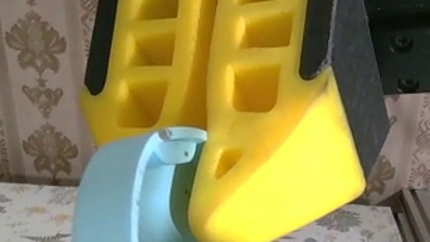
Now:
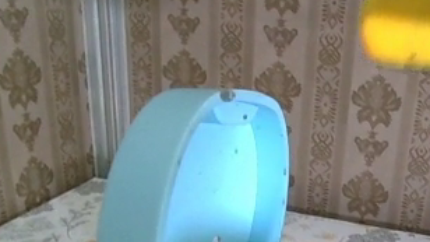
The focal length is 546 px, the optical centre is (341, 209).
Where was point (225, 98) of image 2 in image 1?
moved
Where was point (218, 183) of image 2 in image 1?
moved
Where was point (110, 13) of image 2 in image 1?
out of view
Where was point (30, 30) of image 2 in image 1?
out of view
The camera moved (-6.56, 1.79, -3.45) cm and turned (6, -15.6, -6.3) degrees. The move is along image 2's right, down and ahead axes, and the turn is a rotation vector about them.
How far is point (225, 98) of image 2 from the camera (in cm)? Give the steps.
Match in image 1: it moved, so can't triangulate
Estimated depth ≈ 7.4 cm
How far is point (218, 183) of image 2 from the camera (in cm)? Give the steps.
Match in image 1: it moved, so can't triangulate
Estimated depth ≈ 8.7 cm
